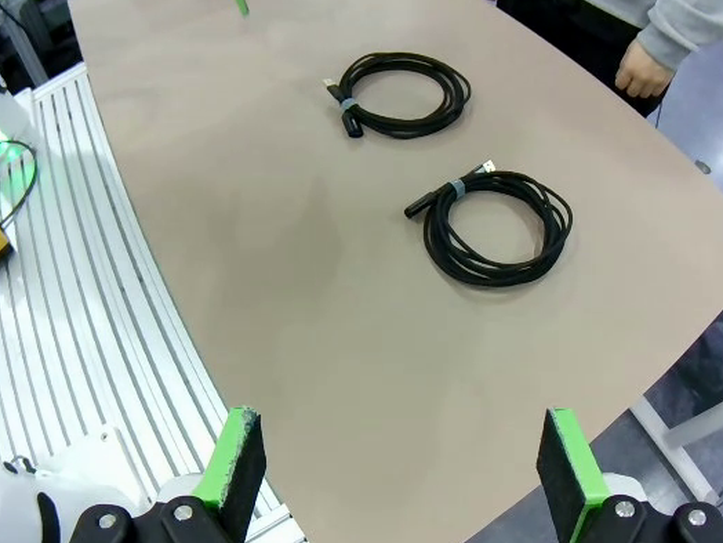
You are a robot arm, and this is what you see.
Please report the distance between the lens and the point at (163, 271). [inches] 18.3 inches
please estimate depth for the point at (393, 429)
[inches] 15.1 inches
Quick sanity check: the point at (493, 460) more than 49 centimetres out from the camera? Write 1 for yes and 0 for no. 0
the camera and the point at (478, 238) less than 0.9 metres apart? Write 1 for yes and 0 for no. 1
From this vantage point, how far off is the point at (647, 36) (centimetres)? 64.6 centimetres
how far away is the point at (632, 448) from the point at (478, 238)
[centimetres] 108.2 centimetres
